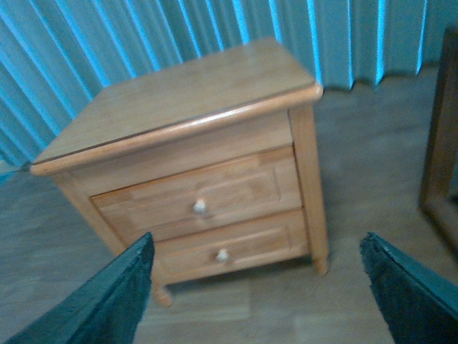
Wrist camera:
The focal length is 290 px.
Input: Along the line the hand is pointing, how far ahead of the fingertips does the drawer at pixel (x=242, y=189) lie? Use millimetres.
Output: 358 mm
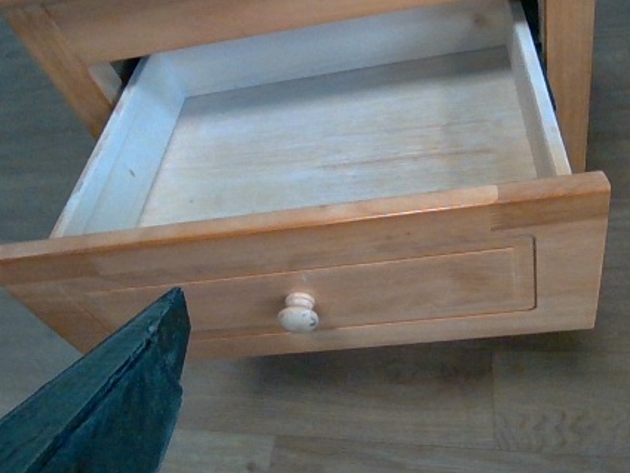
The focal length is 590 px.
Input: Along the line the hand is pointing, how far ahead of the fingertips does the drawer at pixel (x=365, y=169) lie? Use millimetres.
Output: 348 mm
